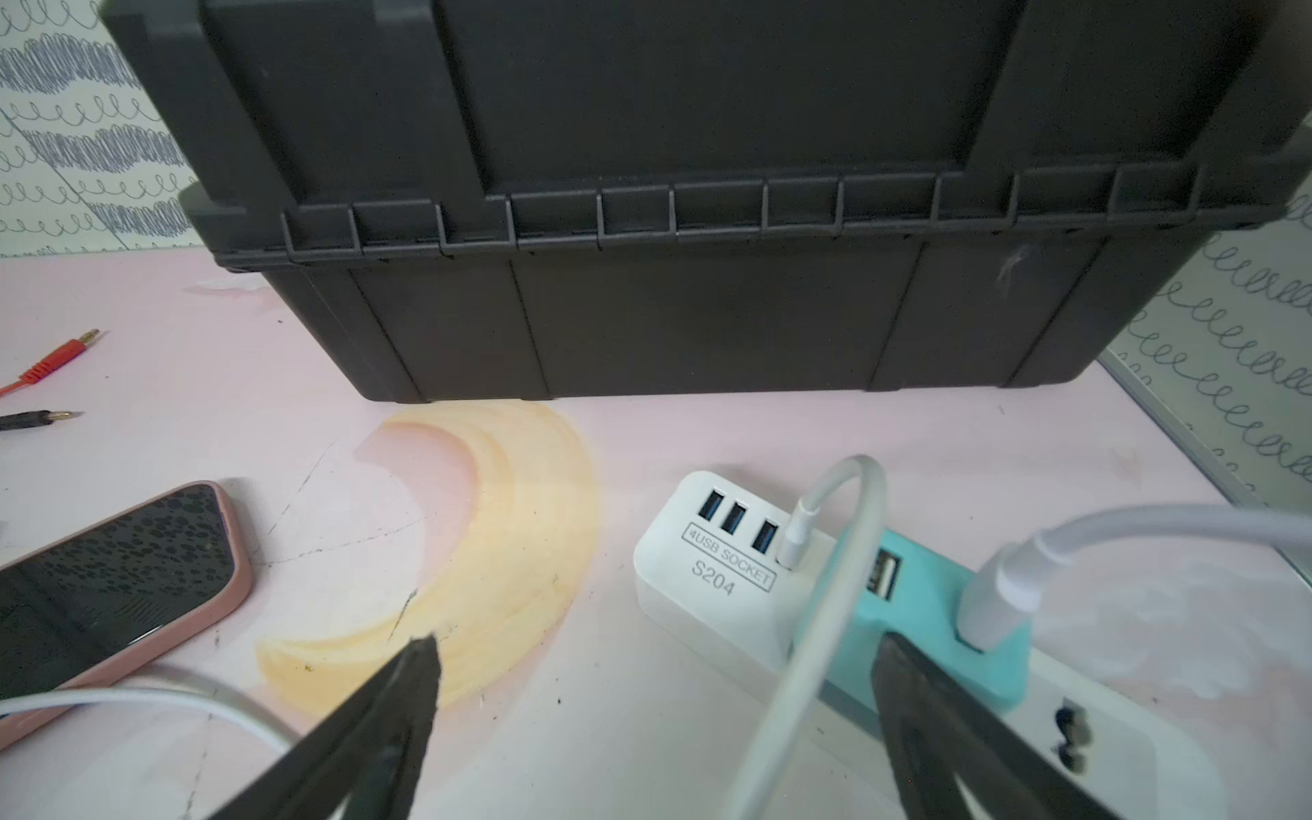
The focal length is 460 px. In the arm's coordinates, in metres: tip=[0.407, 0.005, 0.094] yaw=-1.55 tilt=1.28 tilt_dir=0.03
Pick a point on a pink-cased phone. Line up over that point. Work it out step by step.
Pink-cased phone: at (198, 619)
Going straight down, the gripper lands at: (663, 755)
Offset right in the picture ≈ -0.179 m
Offset up in the picture ≈ 0.039 m
Picture right, in the arm's axes = (cos(yaw), sin(yaw)) = (cos(-1.55), sin(-1.55)) = (0.021, -1.000)
Picture up, in the arm's axes = (-sin(yaw), cos(yaw)) = (1.000, 0.021)
Move = offset right * picture right + offset up * picture up = -0.179 * (0.021, -1.000) + 0.039 * (1.000, 0.021) = (0.035, 0.180) m
New position = tip + move = (0.407, 0.005) + (0.035, 0.180) = (0.442, 0.185) m
Distance to move = sqrt(0.035^2 + 0.180^2) = 0.183 m
Lined up already (within 0.02 m)? 0.183 >= 0.02, so no
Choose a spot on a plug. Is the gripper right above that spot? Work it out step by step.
Plug: at (909, 602)
Going straight down, the gripper lands at: (663, 755)
Offset right in the picture ≈ 0.056 m
Offset up in the picture ≈ 0.011 m
Picture right, in the arm's axes = (cos(yaw), sin(yaw)) = (cos(-1.55), sin(-1.55)) = (0.021, -1.000)
Picture up, in the arm's axes = (-sin(yaw), cos(yaw)) = (1.000, 0.021)
Move = offset right * picture right + offset up * picture up = 0.056 * (0.021, -1.000) + 0.011 * (1.000, 0.021) = (0.012, -0.056) m
New position = tip + move = (0.407, 0.005) + (0.012, -0.056) = (0.419, -0.051) m
Distance to move = sqrt(0.012^2 + (-0.056)^2) = 0.057 m
Lined up (within 0.02 m)? 0.057 >= 0.02, so no
